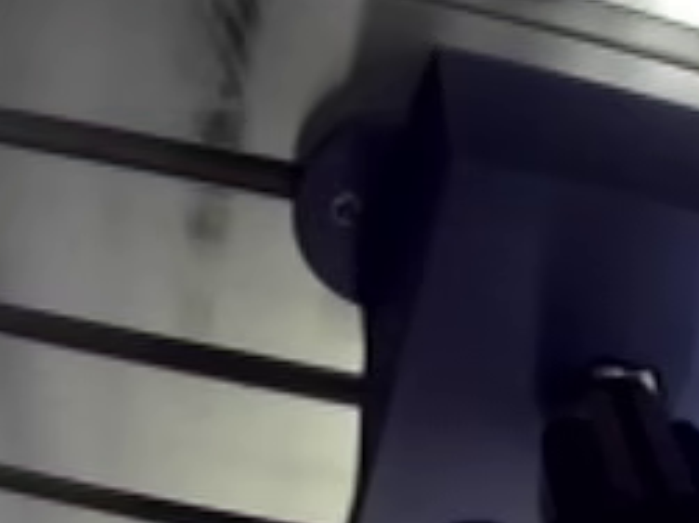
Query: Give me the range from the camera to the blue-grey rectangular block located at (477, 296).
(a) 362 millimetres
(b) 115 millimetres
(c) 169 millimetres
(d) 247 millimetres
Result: (c) 169 millimetres
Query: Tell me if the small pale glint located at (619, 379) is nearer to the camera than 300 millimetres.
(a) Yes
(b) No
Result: (a) Yes
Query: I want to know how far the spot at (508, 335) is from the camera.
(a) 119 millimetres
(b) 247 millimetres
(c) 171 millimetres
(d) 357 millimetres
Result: (c) 171 millimetres
